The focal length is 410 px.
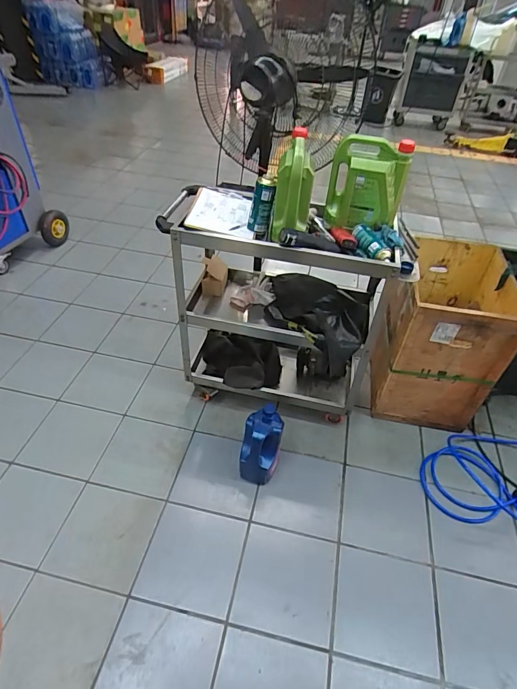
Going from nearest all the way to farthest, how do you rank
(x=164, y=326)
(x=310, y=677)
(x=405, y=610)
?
1. (x=310, y=677)
2. (x=405, y=610)
3. (x=164, y=326)

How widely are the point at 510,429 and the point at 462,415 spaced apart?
11.50 inches

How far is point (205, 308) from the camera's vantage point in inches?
65.59

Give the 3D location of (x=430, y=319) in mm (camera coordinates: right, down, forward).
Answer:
(600, -88, 1423)

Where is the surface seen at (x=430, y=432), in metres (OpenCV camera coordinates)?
(0.752, 0.387, 1.782)

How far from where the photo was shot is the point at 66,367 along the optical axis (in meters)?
1.94

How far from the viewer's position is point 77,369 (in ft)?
6.39

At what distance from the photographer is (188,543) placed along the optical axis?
55.16 inches

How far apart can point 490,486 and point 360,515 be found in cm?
55.9

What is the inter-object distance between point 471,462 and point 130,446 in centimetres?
140.3

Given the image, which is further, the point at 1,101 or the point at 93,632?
the point at 1,101

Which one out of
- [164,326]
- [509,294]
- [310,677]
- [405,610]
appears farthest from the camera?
[164,326]

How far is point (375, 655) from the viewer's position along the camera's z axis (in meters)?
1.21

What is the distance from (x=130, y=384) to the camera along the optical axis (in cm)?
187.7

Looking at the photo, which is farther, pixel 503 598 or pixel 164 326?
pixel 164 326

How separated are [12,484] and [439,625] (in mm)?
1539

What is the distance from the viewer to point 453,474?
5.409 ft

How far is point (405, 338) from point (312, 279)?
17.79 inches

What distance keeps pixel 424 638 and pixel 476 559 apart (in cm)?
35.1

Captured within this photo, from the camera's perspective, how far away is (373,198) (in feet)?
4.21

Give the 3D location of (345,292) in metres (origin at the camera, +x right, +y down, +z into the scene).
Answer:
(0.359, -0.217, 1.683)

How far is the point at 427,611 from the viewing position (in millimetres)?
1307

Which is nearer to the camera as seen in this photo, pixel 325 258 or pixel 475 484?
pixel 325 258
